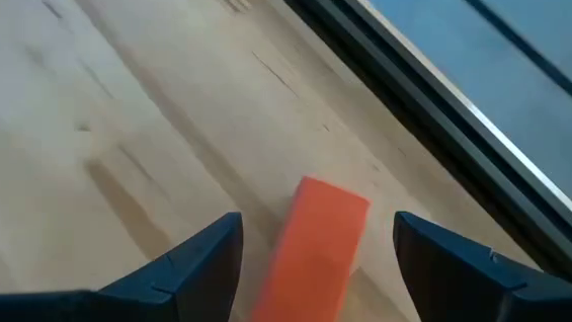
- By how much does the camera's distance to pixel (492, 221) exceed its distance to the red-orange block at pixel (315, 254)? No need to be exact.
- Approximately 5 cm.
- Of pixel (249, 67) and pixel (547, 83), which one is farther from the camera?
- Pixel (547, 83).
- Which is the closer of the two, pixel (505, 167) or pixel (302, 9)?
- Pixel (505, 167).
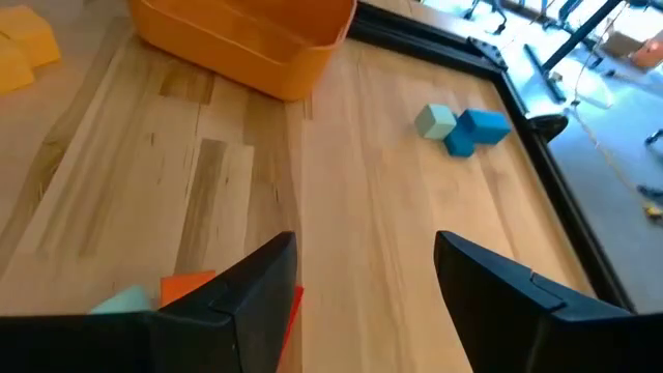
- By how much does the camera's distance to pixel (50, 84) exceed its distance to pixel (243, 318)? No need to be exact.
- Approximately 20 cm.
- Of the orange block at pixel (184, 282) and pixel (597, 302), which one is farther from the camera?
- The orange block at pixel (184, 282).
- Which is the closer of the two, pixel (114, 159) or pixel (609, 210)?
- Pixel (114, 159).
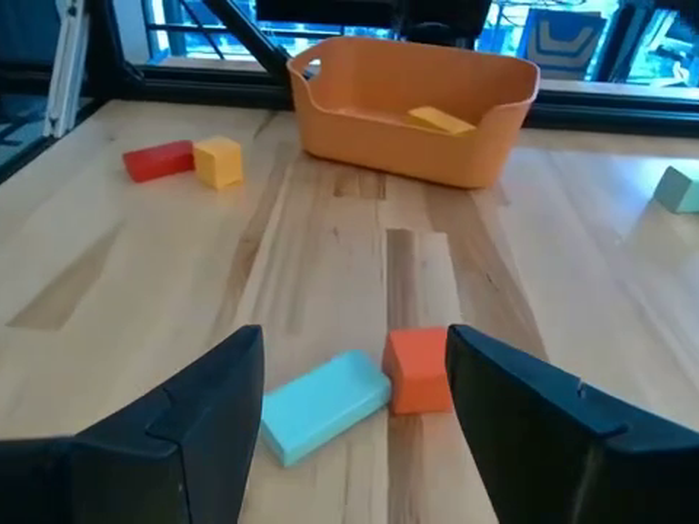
- By how much does the camera's distance to the orange bin at pixel (414, 89) exceed its distance to the tabletop at pixel (322, 232)? No need to be exact.
- Approximately 15 cm.
- Of pixel (570, 431) and the teal bar at pixel (319, 405), which one is farther from the camera?
- The teal bar at pixel (319, 405).
- Which is the closer of the two, pixel (262, 191) or pixel (600, 291)?
- Pixel (600, 291).
